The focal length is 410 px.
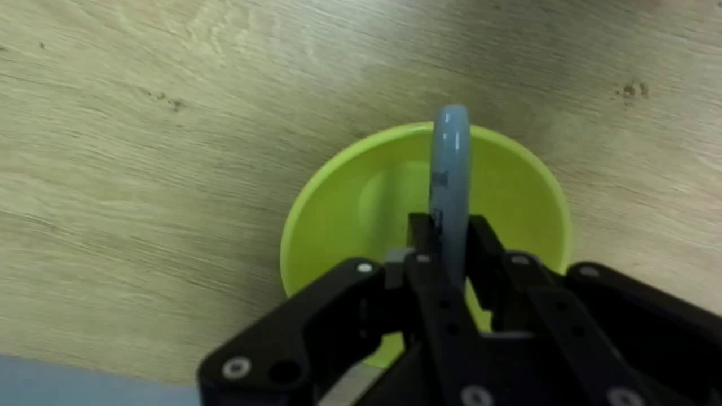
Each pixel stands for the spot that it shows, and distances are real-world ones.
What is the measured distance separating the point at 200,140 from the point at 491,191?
0.20 m

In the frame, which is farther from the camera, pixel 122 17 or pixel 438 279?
pixel 122 17

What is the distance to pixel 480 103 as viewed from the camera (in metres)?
0.28

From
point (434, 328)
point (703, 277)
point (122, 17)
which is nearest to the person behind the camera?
point (434, 328)

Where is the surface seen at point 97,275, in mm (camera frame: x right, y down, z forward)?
(-206, 55, 321)

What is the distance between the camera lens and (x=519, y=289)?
0.11m

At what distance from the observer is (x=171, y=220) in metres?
0.30

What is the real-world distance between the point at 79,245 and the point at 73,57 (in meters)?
0.14

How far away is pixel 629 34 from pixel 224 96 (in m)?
0.26

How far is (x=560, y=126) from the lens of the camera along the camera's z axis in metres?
0.28

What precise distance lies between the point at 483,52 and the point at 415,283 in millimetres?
201

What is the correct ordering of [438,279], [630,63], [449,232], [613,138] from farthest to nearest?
[613,138] > [630,63] > [449,232] > [438,279]

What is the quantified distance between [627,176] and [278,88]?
256 millimetres

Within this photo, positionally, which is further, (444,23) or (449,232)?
(444,23)

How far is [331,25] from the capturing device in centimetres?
25.2

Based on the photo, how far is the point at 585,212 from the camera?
314 mm

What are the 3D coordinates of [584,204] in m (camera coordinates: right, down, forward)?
(0.165, 0.000, 0.310)

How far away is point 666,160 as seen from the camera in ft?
0.97

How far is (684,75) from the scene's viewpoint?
0.894 feet

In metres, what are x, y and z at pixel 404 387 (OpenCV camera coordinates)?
(0.008, 0.036, 0.081)

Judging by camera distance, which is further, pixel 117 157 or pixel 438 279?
pixel 117 157

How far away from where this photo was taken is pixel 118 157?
282mm

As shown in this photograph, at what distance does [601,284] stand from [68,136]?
314 mm
